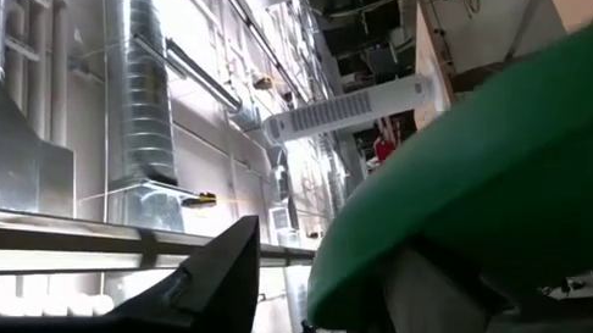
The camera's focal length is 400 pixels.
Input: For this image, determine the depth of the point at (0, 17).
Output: 1.71 metres
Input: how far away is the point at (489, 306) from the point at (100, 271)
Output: 1.88 metres
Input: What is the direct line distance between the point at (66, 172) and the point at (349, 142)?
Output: 3.98 metres
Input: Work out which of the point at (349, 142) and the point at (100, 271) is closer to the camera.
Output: The point at (100, 271)
